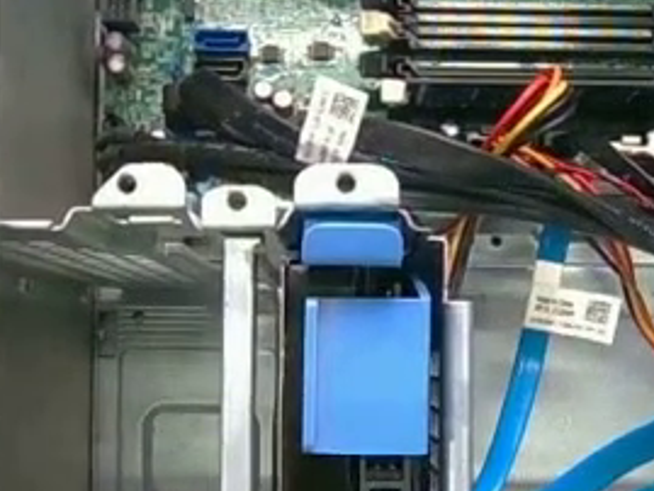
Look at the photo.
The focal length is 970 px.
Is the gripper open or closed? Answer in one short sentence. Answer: No gripper can be seen in this photo, so I can't tell whether it's open or closed.
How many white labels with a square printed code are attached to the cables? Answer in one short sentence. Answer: There are two white labels with square codes on the cables.
Tell me: the spot at 370,375 or the spot at pixel 492,353, which is nearer the camera? Answer: The spot at 370,375.
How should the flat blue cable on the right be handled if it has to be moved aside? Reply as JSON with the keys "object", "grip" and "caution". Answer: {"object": "flat blue cable", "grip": "hold it gently by its flat sides", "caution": "do not pull hard, crease it or tear off its label"}
Of the two, the spot at pixel 200,215 and the spot at pixel 509,61, which is closest to the camera? Answer: The spot at pixel 200,215.
Kindly provide the distance between the spot at 370,375 and the spot at pixel 200,215. In inches, please. Answer: 1.6 in.
